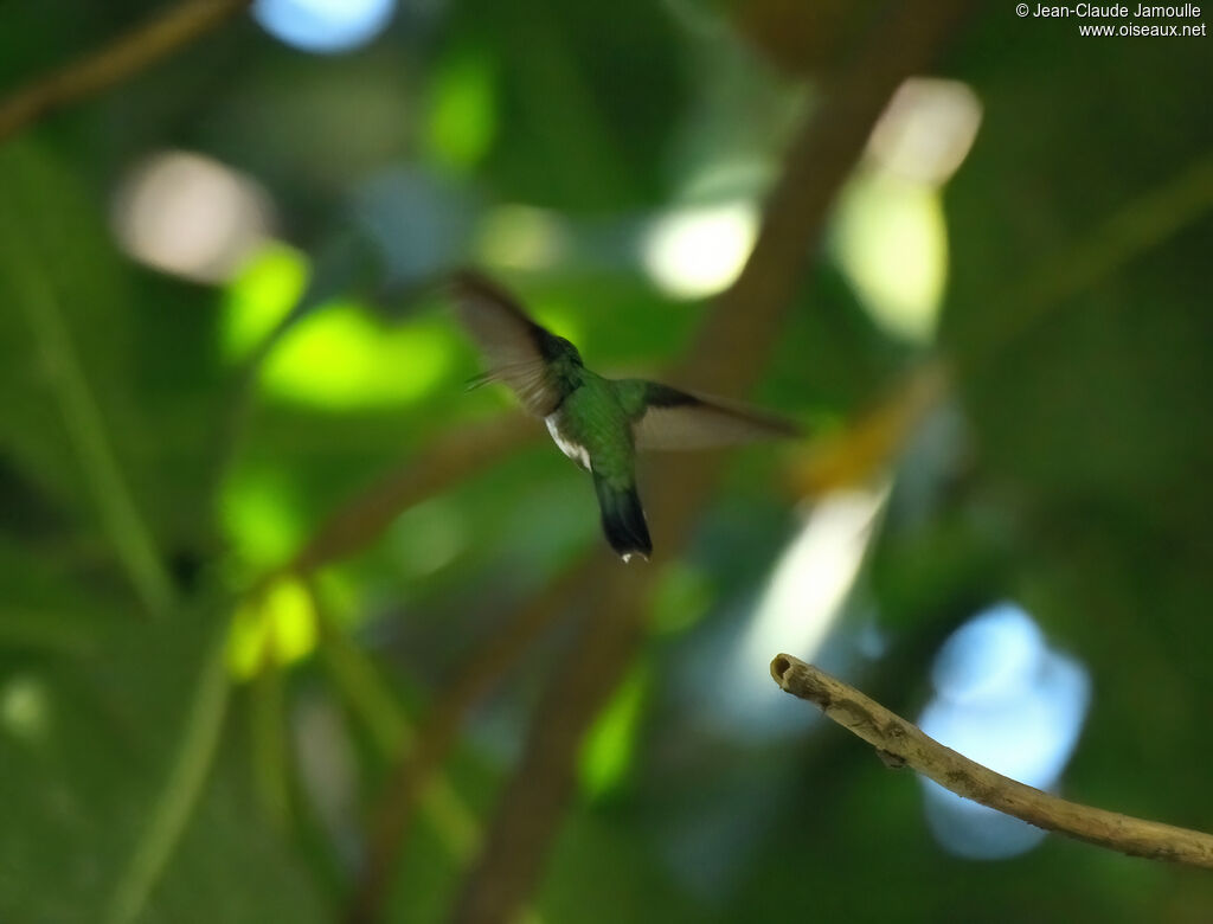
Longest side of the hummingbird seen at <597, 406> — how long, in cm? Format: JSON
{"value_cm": 10.5}
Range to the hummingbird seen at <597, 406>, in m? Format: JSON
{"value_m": 0.706}
